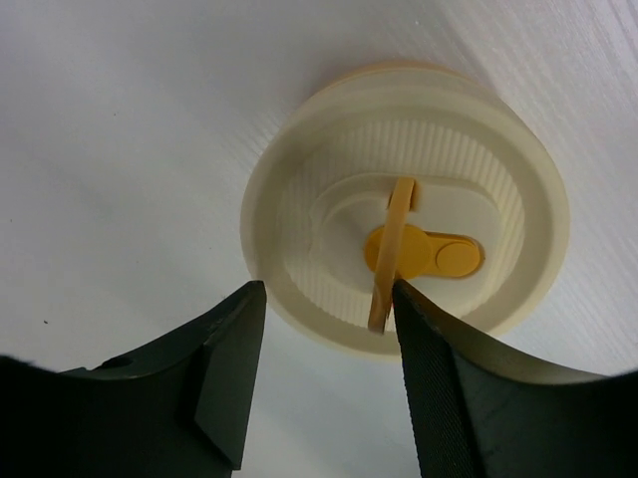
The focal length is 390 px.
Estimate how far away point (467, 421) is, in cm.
6.8
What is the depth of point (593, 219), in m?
0.189
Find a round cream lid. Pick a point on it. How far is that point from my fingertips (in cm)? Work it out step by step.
Where the fingertips would meet: pixel (326, 289), depth ≈ 14.9 cm
Round cream lid: pixel (389, 123), depth ≈ 11.6 cm
Forward = object depth − fingertip depth = 11.6 − 14.9 = -3.3 cm
Right of the fingertips ≈ 1.8 cm
Down from the fingertips ≈ -5.4 cm
Total distance = √(forward² + right² + down²) = √((-3.3)² + 1.8² + (-5.4)²) = 6.6 cm
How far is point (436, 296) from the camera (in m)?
0.147
